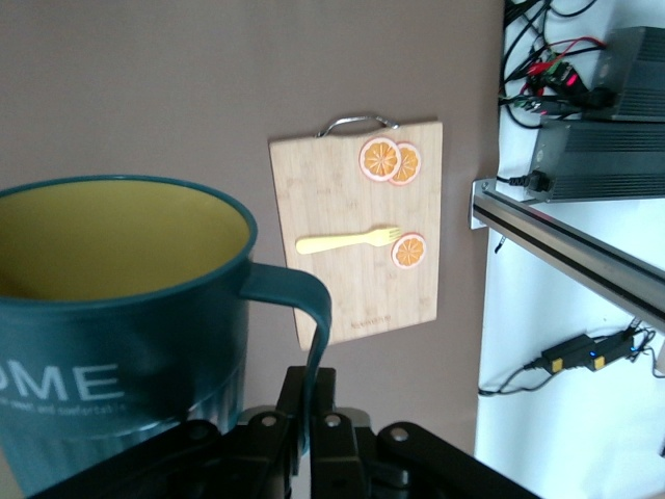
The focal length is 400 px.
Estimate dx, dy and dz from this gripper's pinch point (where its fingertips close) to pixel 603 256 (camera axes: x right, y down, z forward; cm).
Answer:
(28.9, -6.0, 25.3)

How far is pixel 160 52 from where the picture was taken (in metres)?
0.45

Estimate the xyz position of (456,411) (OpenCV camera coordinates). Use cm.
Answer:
(25.2, 32.8, 83.7)

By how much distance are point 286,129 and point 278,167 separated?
0.164 feet

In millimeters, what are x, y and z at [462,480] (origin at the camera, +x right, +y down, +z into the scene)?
(30, 53, 93)

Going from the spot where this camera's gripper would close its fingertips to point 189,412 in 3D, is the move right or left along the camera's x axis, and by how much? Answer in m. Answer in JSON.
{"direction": "left", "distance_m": 0.029}

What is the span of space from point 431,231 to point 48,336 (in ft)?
1.89

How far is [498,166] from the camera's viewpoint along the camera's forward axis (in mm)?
614

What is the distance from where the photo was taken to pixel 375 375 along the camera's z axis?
0.74 metres

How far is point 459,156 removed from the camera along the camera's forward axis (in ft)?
1.94

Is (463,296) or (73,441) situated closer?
(73,441)

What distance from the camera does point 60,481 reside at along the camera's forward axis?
9.5 cm

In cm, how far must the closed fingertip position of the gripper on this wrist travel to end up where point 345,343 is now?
53.2

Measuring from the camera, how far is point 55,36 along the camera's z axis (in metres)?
0.42

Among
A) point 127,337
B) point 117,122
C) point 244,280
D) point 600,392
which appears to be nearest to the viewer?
point 127,337

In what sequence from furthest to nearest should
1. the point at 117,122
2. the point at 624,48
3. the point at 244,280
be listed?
1. the point at 624,48
2. the point at 117,122
3. the point at 244,280

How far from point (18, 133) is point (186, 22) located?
0.23 meters

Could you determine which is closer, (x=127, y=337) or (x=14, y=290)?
(x=127, y=337)

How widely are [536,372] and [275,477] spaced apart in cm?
89.2

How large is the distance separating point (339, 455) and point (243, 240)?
0.07 metres

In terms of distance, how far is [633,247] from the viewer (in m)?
0.78

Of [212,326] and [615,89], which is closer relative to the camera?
[212,326]

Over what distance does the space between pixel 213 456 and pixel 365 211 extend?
48.7 cm

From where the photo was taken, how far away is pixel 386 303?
652 millimetres

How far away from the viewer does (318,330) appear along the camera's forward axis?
0.12m

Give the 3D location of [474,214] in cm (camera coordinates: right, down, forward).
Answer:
(21.7, -6.1, 63.1)

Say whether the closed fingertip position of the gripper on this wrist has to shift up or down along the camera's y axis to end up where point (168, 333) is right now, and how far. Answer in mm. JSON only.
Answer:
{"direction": "up", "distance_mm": 44}
